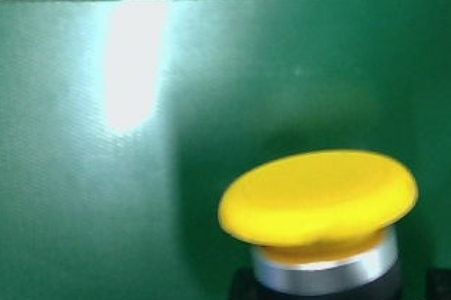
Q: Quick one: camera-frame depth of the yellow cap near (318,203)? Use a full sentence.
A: The camera sees the yellow cap near (318,203) at a depth of 12.9 centimeters.
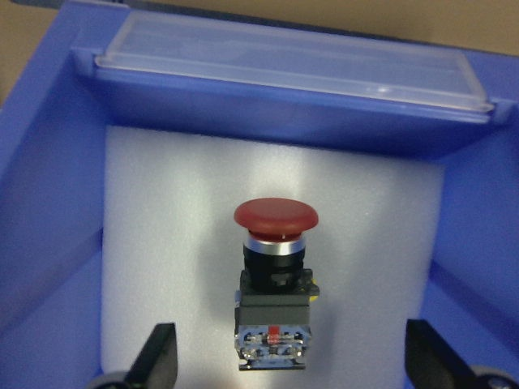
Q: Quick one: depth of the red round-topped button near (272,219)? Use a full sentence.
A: The camera sees the red round-topped button near (272,219) at a depth of 16.4 centimeters.
